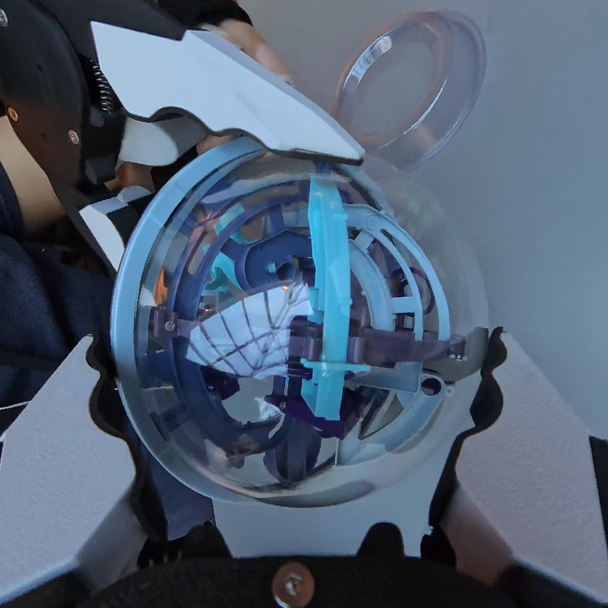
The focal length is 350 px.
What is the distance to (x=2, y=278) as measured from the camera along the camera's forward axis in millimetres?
335

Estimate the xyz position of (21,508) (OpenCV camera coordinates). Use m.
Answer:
(-0.052, 0.038, 0.059)

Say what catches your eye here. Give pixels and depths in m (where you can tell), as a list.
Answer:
- clear stand [411,90]
- tabletop [582,194]: 0.187 m
- ball [288,330]

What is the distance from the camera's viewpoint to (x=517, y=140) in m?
0.212

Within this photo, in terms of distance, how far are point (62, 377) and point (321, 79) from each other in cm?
31.6

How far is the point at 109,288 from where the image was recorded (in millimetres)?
421

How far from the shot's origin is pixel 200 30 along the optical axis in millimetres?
123

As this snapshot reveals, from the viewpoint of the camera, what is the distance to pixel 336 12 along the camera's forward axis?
321 millimetres

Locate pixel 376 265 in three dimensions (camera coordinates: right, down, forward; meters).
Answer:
(0.026, -0.012, 0.128)

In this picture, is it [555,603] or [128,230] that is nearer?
[555,603]

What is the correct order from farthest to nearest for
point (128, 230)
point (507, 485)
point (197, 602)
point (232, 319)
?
point (128, 230)
point (232, 319)
point (507, 485)
point (197, 602)

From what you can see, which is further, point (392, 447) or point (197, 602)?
point (392, 447)

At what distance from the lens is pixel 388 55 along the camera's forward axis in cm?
27.7

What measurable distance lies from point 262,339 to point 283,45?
1.154ft

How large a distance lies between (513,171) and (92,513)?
0.798ft

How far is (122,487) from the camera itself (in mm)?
64

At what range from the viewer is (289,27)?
35.6 cm

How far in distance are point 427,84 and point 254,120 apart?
0.188 m
